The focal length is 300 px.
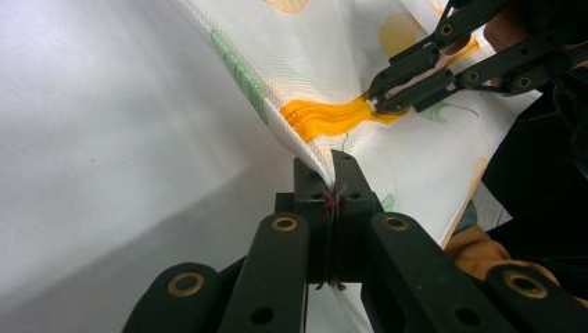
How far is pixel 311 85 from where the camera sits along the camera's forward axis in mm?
157

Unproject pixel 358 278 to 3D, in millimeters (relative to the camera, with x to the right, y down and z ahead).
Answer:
(17, 29, 79)

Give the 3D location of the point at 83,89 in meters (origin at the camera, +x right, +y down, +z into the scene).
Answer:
(-0.068, -0.025, 0.096)

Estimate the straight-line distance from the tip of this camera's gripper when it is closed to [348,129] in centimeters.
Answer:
6.0

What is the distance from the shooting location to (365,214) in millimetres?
76

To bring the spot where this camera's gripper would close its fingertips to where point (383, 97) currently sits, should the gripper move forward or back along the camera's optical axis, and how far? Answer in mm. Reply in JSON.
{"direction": "forward", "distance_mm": 75}

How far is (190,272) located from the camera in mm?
58

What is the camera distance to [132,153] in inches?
3.83

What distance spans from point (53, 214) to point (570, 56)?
22.0cm

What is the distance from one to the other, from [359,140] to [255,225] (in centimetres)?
8.2

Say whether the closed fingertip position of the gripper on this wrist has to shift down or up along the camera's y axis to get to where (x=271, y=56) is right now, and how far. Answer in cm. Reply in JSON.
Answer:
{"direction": "up", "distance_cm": 5.4}

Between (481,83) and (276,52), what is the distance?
0.355 feet

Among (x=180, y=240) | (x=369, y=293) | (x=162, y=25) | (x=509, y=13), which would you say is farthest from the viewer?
(x=509, y=13)

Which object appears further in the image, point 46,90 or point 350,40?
point 350,40

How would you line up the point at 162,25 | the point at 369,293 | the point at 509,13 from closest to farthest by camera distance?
the point at 369,293 < the point at 162,25 < the point at 509,13

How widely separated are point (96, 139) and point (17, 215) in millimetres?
28

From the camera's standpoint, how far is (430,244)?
61mm

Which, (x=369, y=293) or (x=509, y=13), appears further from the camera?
(x=509, y=13)

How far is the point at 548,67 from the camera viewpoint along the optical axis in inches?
5.85

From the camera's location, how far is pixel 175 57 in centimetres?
11.9

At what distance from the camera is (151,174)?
0.099m

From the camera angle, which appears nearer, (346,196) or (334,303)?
(346,196)

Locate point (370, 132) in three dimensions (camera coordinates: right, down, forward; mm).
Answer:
(44, -20, 175)

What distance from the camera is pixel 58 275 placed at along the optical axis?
0.077 metres

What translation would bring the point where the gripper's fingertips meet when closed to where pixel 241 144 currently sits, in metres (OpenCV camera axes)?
(-0.030, -0.010, 0.007)

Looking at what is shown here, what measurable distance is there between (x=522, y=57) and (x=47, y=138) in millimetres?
200
